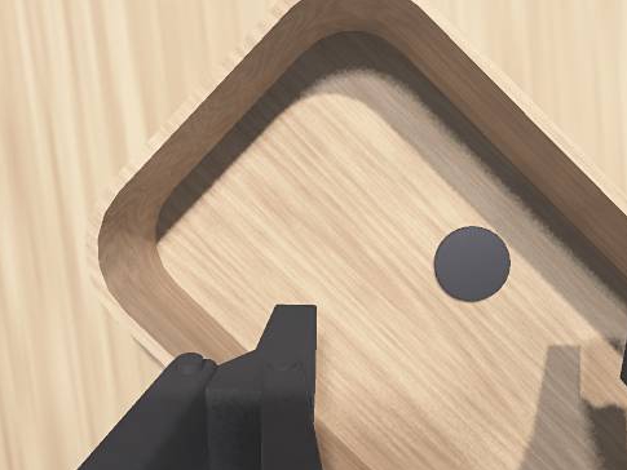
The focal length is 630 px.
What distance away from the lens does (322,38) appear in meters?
0.168

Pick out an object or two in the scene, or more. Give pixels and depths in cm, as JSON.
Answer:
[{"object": "coin", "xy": [472, 264], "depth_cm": 16.8}, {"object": "tray", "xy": [356, 233], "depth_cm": 17.1}]

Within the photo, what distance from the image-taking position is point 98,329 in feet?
0.589

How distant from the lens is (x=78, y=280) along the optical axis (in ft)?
0.586

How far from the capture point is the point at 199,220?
17.3 centimetres

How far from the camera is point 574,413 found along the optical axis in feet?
0.563

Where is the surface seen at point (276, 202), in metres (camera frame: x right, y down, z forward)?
(-0.010, -0.009, 0.171)

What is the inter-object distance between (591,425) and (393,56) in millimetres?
114

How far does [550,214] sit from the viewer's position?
168mm

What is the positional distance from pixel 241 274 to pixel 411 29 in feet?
0.253

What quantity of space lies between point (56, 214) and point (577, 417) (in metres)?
0.154

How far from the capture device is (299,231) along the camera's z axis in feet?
0.563

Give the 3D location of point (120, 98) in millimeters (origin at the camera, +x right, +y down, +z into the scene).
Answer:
(-52, -37, 174)

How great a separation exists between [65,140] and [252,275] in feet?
0.209

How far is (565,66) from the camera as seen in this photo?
0.168 metres
